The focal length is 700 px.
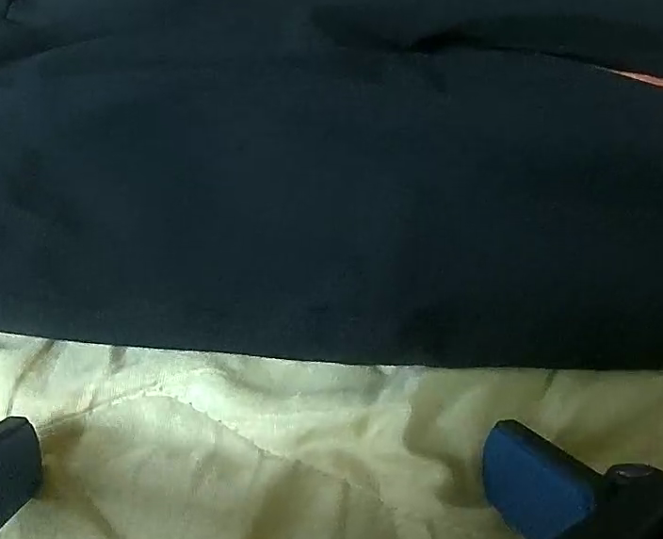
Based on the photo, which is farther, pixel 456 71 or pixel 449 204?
pixel 456 71

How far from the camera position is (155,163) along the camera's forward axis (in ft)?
0.691

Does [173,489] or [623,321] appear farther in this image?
[623,321]

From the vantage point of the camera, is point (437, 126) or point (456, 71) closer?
point (437, 126)

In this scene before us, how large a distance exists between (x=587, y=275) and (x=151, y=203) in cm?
12.5

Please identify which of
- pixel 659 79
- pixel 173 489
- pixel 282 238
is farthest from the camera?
pixel 659 79

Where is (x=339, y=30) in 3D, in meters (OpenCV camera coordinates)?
(0.004, -0.097, 0.274)

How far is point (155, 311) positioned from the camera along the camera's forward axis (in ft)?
0.552

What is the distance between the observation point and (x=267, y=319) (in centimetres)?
16.6

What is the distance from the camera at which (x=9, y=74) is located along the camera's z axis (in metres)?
0.251

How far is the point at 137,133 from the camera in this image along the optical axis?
21.9cm

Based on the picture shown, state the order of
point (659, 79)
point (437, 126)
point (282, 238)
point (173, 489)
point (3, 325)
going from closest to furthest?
point (173, 489), point (3, 325), point (282, 238), point (437, 126), point (659, 79)

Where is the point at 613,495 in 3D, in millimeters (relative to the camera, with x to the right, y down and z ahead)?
(43, 34, 97)

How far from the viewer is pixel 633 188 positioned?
0.210m

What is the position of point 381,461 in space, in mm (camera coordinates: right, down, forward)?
(11, 40, 145)

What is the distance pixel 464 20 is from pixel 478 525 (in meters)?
0.233

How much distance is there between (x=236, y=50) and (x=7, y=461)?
0.599ft

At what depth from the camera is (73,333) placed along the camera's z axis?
0.541 ft

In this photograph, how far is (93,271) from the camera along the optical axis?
17.8 cm

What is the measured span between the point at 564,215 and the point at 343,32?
12.7cm

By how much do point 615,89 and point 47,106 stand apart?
0.227 metres

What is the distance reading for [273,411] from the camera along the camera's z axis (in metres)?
0.153

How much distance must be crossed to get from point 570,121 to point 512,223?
6.8 centimetres
